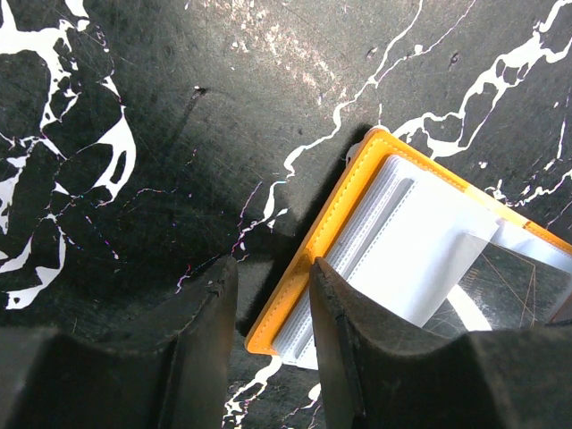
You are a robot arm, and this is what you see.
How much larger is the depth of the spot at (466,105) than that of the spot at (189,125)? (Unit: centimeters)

Taking the spot at (189,125) as the reference, the spot at (466,105) is farther away by 2.8 cm.

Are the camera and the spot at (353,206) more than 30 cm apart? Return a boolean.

False

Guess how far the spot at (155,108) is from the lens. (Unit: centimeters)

The estimated depth of the spot at (155,108) from the camera is 11.9 cm.

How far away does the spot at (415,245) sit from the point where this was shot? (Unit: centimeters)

From the viewpoint of this photo, the spot at (415,245) is 15.7 cm away.

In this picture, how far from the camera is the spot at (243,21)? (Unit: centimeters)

From the viewpoint of this photo, the spot at (243,21) is 11.7 cm away.

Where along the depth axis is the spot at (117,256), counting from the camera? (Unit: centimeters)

The photo places the spot at (117,256) at a depth of 13.5 cm.

